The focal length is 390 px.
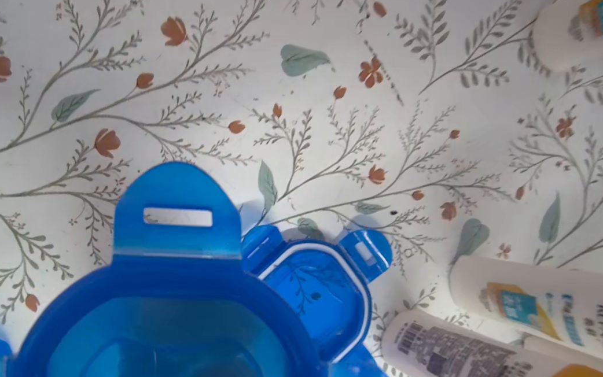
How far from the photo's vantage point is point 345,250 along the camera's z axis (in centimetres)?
25.9

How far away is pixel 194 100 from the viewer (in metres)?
0.230

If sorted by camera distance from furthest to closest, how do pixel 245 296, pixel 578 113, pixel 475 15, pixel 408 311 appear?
pixel 578 113
pixel 475 15
pixel 408 311
pixel 245 296

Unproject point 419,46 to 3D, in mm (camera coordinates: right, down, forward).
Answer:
(66, -79, 282)

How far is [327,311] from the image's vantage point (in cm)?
25.2

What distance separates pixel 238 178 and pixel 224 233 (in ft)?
0.454

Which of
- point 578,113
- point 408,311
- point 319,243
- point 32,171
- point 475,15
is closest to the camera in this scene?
point 32,171

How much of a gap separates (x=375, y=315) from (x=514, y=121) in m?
0.145

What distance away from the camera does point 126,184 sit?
0.702 ft

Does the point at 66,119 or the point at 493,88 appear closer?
the point at 66,119

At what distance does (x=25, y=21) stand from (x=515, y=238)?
328mm

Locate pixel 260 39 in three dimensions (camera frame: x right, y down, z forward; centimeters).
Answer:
(-2.7, -8.2, 24.6)

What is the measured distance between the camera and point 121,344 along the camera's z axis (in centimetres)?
8.7

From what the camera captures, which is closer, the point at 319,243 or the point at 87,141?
the point at 87,141

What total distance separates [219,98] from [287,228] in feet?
0.278

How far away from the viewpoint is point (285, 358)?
0.103m

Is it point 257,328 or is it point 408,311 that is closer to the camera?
point 257,328

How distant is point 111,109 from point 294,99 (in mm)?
109

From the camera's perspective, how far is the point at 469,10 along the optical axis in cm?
29.5

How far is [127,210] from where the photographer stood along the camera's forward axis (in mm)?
92

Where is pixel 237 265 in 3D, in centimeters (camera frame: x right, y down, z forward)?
(-1.7, 1.9, 10.1)

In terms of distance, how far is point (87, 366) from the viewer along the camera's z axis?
0.083 meters

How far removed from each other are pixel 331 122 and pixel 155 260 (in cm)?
18.3
